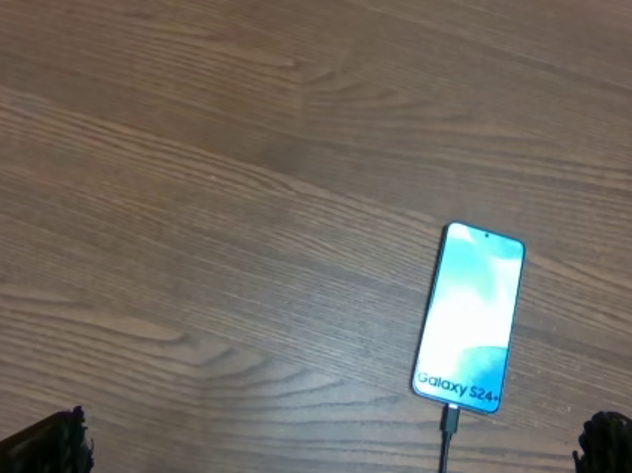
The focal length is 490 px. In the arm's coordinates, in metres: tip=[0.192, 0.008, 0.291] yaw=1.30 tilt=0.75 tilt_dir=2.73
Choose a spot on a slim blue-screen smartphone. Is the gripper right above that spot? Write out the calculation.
Slim blue-screen smartphone: at (472, 317)
Going straight down, the gripper lands at: (268, 416)
Error right in the picture ≈ 0.170 m
Error up in the picture ≈ 0.083 m
Picture right, in the arm's axes = (cos(yaw), sin(yaw)) = (cos(1.30), sin(1.30)) = (0.267, 0.964)
Picture up, in the arm's axes = (-sin(yaw), cos(yaw)) = (-0.964, 0.267)
Move = error right × picture right + error up × picture up = 0.170 × (0.267, 0.964) + 0.083 × (-0.964, 0.267) = (-0.035, 0.186) m
New position = tip + move = (0.192, 0.008) + (-0.035, 0.186) = (0.157, 0.194) m
Distance to move = √((-0.035)² + 0.186²) = 0.189 m
Lined up (within 0.02 m)? 0.189 ≥ 0.02, so no
